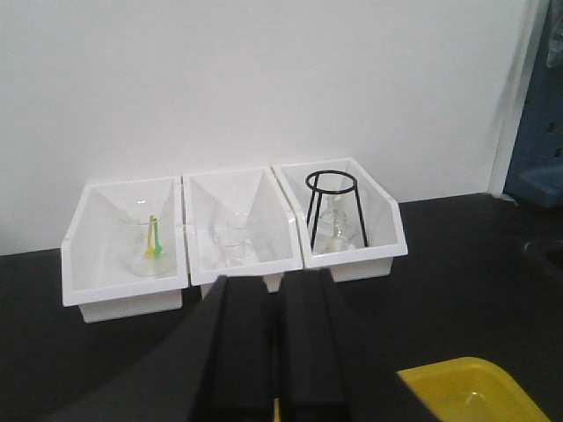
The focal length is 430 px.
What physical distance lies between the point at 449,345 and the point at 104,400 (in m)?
0.569

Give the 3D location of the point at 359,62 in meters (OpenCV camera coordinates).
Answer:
(0.149, -0.219, 0.732)

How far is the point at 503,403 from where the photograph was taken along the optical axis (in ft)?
1.499

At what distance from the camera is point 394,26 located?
0.717 metres

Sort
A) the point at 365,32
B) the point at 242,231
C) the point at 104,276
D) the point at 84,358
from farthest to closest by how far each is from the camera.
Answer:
the point at 242,231
the point at 365,32
the point at 104,276
the point at 84,358

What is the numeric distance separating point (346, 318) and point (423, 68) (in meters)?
0.754

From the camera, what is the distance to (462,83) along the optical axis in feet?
2.592

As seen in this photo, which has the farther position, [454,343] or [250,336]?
[454,343]

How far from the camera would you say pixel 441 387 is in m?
0.475

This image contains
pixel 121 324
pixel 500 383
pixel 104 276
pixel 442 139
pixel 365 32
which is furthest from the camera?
pixel 442 139

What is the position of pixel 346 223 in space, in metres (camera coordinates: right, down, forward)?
(0.125, 0.051, 0.718)

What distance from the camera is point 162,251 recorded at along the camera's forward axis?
0.693 metres

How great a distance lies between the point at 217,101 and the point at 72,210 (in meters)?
0.307

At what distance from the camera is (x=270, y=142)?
2.505 feet

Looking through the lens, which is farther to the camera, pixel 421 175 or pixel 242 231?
pixel 421 175

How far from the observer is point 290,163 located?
0.793 metres

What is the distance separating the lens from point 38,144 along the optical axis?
67.9 centimetres

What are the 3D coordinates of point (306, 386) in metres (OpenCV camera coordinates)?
(0.006, 0.032, 0.072)

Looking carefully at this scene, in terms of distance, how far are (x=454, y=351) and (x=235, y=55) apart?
51.8cm

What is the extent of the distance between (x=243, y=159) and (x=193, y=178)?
9.2 centimetres

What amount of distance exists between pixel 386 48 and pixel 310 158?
0.225m

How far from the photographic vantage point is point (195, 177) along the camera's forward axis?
754 mm
